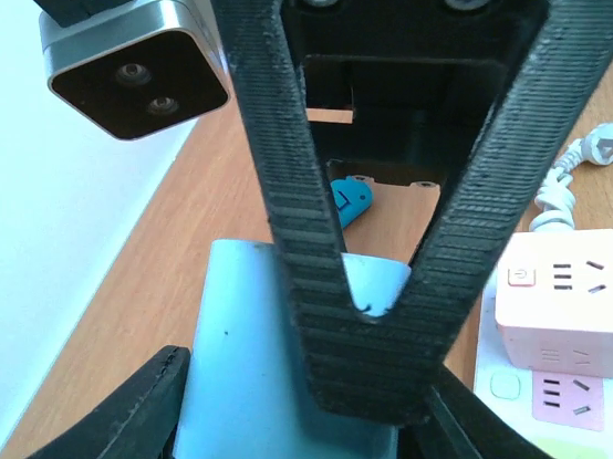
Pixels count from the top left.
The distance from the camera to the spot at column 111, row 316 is 0.56 m.
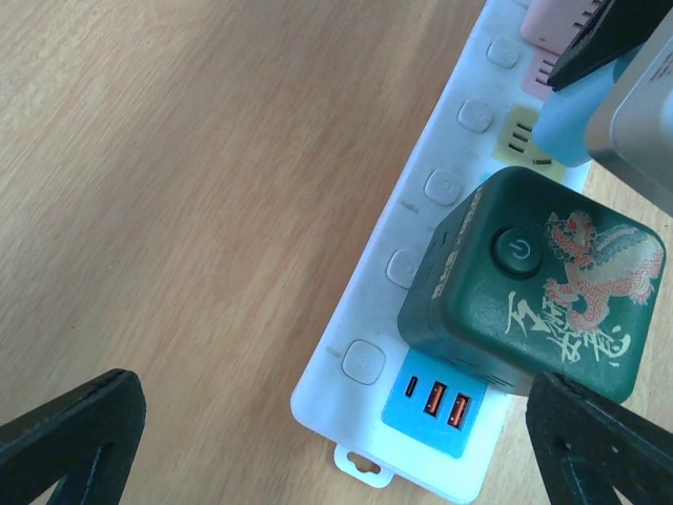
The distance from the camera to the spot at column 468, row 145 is 0.19 m.
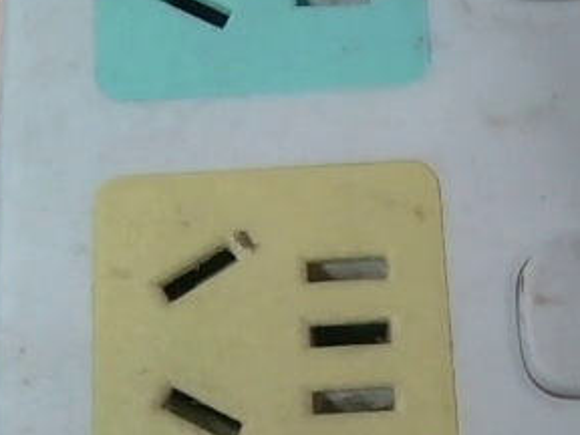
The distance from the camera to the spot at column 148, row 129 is 0.08 m.
